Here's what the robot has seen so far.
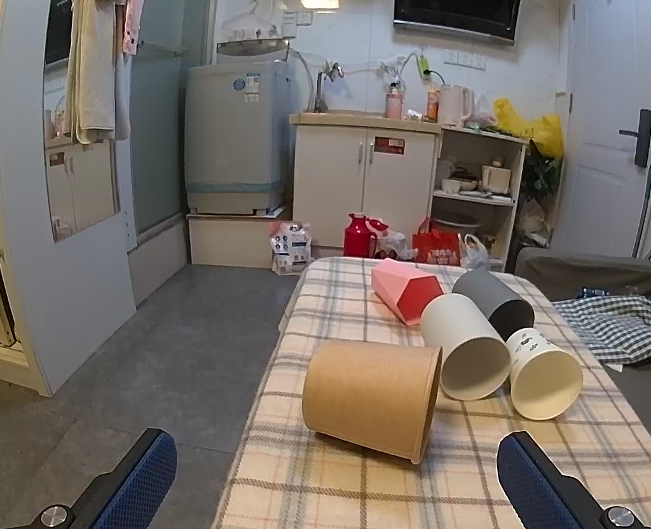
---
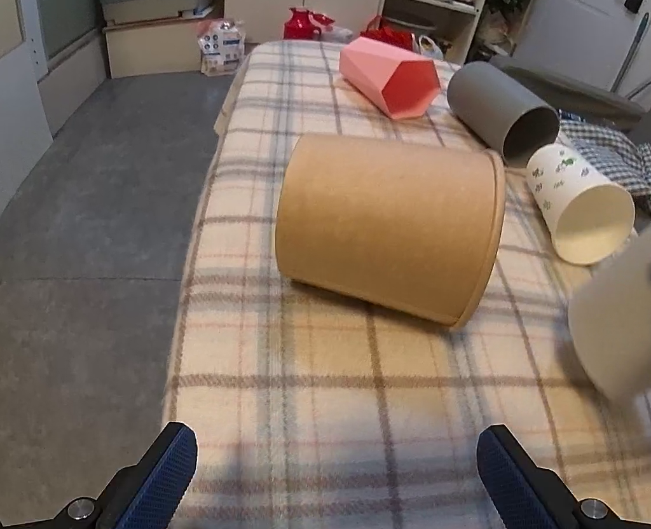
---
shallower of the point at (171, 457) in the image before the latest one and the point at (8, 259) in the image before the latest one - The point at (171, 457) in the image before the latest one.
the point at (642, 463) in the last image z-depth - 15.2 cm.
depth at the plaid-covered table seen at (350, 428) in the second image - 15.7 cm.
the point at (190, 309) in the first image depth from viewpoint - 161.1 cm.
